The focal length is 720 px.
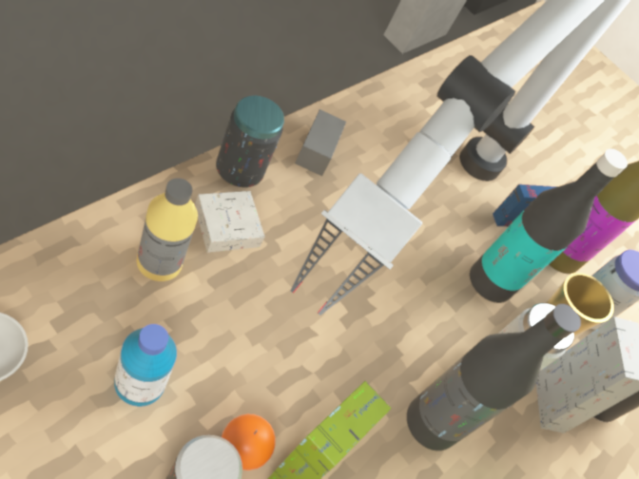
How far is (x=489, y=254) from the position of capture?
3.483 feet

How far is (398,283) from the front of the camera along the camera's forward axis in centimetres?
105.7

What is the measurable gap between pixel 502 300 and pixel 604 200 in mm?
207

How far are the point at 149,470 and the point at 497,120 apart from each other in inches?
29.15

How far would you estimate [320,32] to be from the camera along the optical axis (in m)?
2.703

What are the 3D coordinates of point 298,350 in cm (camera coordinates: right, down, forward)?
(-2.8, 14.5, 94.3)

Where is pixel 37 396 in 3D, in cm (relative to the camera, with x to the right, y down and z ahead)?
(-31.6, 17.6, 80.6)

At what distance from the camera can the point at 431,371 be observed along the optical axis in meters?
0.992

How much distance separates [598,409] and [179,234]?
0.575 meters

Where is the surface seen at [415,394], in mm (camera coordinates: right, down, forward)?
(127, 207, 963)

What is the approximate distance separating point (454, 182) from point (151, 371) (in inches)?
25.41

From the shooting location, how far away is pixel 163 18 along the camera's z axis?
2.475 meters

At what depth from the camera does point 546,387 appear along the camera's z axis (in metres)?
1.009

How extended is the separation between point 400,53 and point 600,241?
1.836 m

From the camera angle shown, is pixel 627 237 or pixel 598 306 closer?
pixel 598 306

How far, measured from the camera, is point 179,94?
2.306 meters

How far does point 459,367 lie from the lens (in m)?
0.828

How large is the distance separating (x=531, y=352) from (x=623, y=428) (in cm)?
39.8

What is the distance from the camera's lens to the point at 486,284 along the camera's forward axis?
1.075 m
